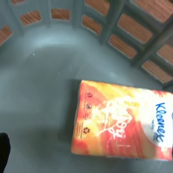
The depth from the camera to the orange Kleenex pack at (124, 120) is 10cm.
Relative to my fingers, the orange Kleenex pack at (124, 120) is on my right.
